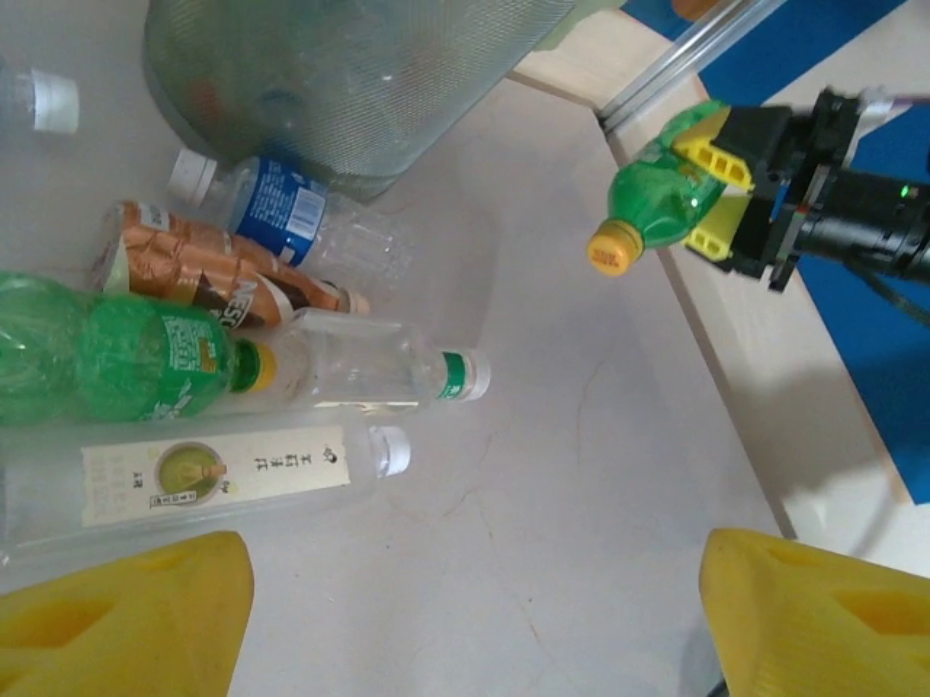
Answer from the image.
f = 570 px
If the yellow cap seen at (615, 246) and the orange-brown labelled bottle seen at (163, 254) were packed in a box in reverse order from how the photo shows them, which side would the orange-brown labelled bottle seen at (163, 254) be on, left or right?
Answer:
right
Suppose the yellow cap seen at (615, 246) moved straight down the image without any sideways drift. Would it end up in the left half of the frame?
Answer:
no
Want the orange-brown labelled bottle seen at (163, 254) farther from the image centre? Push it from which side, left or right?
Answer:
right
If you counted objects on each side of the photo's vertical midline, which side's count, left or right, would leave out the white cap seen at (192, 174)?
Answer:
right
